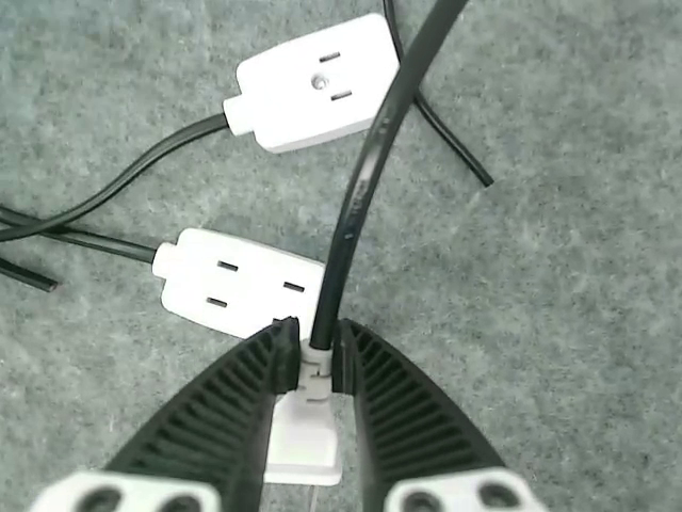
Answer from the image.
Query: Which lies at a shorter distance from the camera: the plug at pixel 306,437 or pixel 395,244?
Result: plug at pixel 306,437
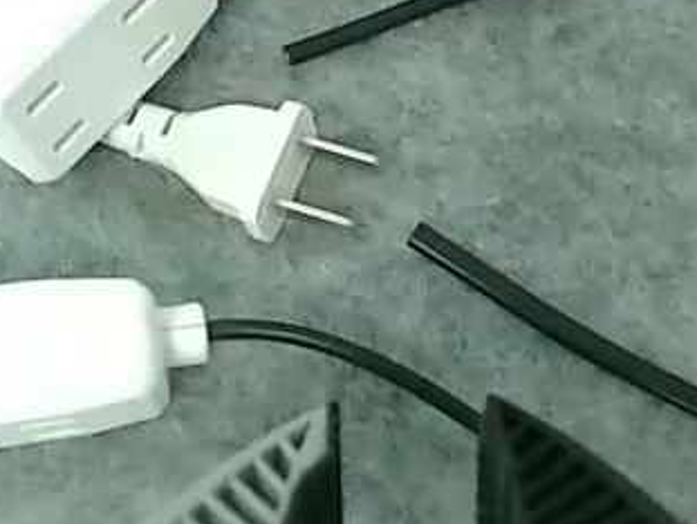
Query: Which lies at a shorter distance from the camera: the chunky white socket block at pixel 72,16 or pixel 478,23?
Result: chunky white socket block at pixel 72,16
